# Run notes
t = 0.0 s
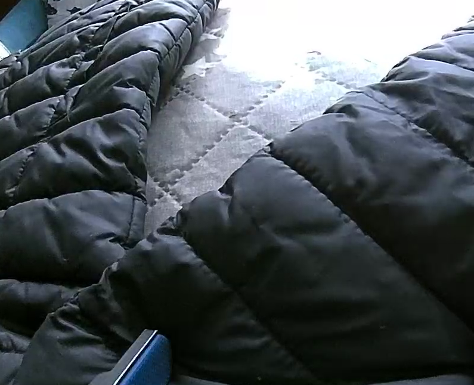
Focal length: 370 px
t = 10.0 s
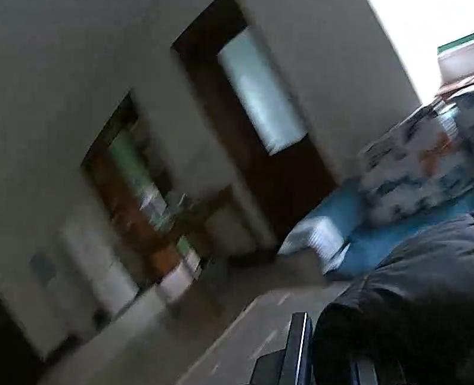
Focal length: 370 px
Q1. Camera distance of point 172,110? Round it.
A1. approx. 3.43m

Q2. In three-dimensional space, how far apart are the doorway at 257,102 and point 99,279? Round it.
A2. approx. 3.42m

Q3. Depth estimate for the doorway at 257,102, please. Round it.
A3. approx. 2.95m

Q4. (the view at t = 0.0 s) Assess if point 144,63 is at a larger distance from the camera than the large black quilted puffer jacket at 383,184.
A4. yes

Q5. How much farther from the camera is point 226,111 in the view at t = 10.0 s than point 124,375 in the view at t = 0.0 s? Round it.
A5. 3.02m

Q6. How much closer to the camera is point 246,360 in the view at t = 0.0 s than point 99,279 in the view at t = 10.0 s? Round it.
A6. 4.76m

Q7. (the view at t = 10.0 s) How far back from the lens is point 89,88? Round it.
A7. approx. 3.68m

